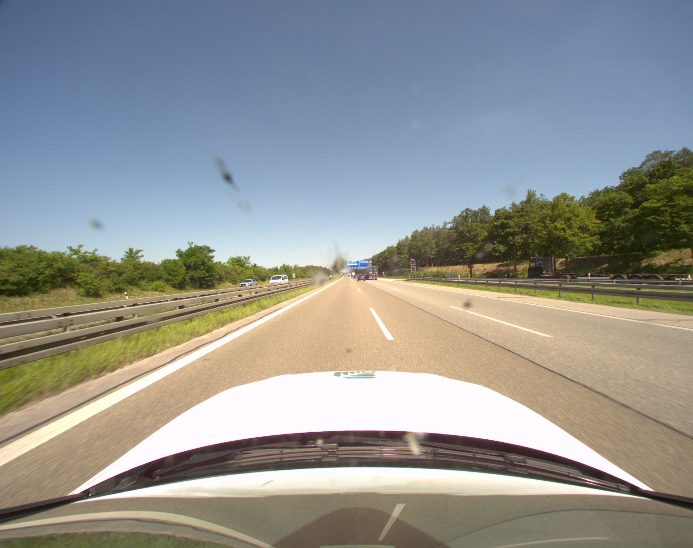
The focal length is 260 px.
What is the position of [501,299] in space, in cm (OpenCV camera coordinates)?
(835, 146, 1442)

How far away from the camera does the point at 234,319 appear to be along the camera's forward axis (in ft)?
29.2

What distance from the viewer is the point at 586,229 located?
38280 millimetres

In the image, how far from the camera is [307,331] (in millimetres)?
6973

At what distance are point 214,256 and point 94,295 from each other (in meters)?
23.1

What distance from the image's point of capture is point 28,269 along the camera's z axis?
26068mm

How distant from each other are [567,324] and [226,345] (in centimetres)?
899

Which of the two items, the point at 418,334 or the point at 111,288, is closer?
the point at 418,334

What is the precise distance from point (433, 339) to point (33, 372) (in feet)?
21.9

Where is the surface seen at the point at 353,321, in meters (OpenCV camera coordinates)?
(0.06, 1.56, 8.33)

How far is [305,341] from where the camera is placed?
5.91 metres

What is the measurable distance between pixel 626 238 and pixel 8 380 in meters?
58.7

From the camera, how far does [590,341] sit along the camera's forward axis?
5.54m

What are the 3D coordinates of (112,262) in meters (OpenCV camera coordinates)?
(-33.34, -1.35, 36.22)

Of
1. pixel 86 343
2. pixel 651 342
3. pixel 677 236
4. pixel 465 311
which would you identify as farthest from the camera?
pixel 677 236

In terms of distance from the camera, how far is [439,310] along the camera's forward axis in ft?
34.0

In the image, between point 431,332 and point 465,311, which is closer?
point 431,332

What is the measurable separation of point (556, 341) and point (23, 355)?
30.0ft

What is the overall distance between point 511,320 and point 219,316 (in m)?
9.20

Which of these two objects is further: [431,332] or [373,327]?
[373,327]

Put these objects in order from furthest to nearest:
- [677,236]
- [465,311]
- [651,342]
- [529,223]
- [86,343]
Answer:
[529,223]
[677,236]
[465,311]
[651,342]
[86,343]

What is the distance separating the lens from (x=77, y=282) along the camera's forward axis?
31.6m

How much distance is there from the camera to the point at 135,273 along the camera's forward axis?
126 feet
